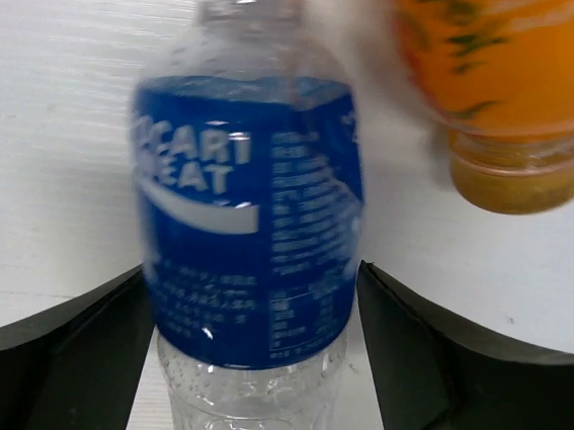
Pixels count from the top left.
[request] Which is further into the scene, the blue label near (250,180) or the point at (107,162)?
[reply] The point at (107,162)
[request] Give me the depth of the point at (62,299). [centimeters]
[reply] 17cm
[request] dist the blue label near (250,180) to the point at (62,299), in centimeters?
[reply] 13cm
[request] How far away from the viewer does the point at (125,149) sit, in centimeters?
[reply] 14cm
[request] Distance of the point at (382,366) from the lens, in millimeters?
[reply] 114mm
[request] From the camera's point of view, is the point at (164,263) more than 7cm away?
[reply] Yes
